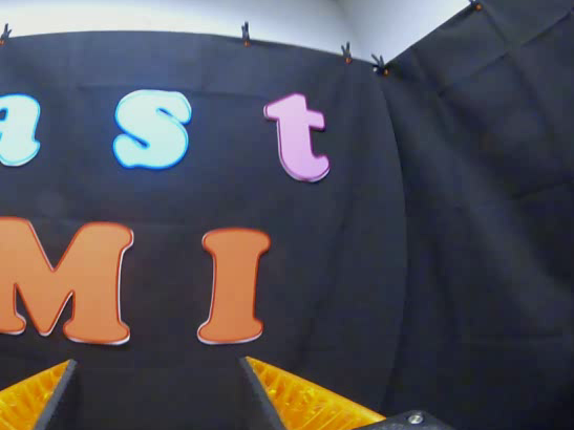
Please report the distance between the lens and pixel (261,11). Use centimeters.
Around 147.7 cm
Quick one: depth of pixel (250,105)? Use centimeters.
Around 88.7 cm
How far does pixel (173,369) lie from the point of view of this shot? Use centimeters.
Around 68.7 cm
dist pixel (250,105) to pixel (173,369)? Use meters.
Around 0.789 m
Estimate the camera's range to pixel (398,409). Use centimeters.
Around 90.0 cm
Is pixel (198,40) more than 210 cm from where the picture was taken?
No
